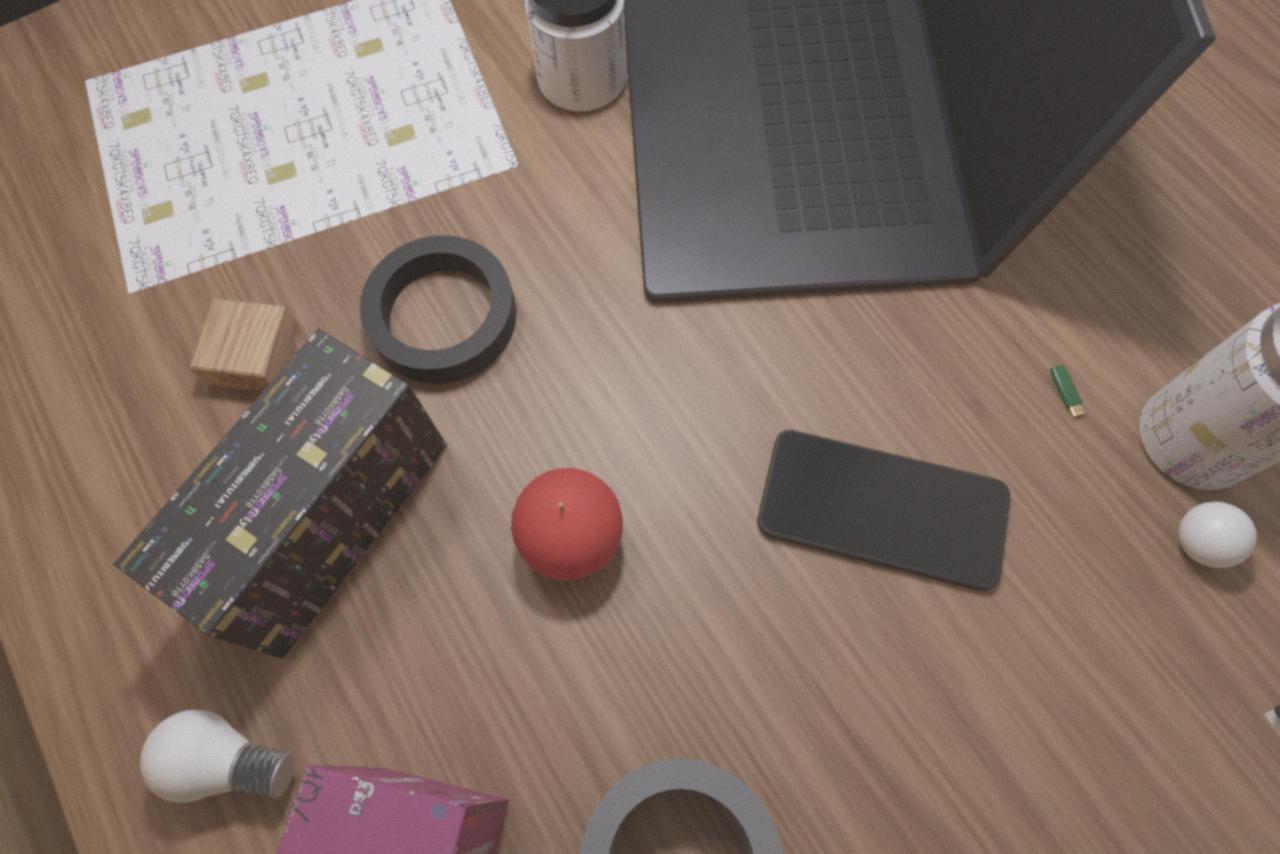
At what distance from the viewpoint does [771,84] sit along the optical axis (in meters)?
0.686

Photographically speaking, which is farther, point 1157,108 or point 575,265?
point 1157,108

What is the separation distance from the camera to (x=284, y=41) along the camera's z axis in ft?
2.384

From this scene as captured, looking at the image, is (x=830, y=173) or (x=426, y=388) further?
(x=830, y=173)

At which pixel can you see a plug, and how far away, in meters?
(1067, 390), 0.596 meters

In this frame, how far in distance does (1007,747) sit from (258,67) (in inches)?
28.91

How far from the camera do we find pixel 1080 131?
51.2cm

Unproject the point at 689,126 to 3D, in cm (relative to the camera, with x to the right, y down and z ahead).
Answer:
(3.7, -22.7, 67.4)

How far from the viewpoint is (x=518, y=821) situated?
0.511 meters

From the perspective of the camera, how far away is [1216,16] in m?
0.719

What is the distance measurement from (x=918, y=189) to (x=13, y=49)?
73.3 centimetres

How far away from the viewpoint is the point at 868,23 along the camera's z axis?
708 millimetres

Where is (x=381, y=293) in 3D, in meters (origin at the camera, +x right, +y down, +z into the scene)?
(-0.178, -0.092, 0.612)

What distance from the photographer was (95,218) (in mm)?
667

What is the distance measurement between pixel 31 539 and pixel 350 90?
1.311 ft

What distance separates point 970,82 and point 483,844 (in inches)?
22.97

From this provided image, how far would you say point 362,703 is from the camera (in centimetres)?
53.6

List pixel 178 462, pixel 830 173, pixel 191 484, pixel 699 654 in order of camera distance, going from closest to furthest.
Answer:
1. pixel 191 484
2. pixel 699 654
3. pixel 178 462
4. pixel 830 173
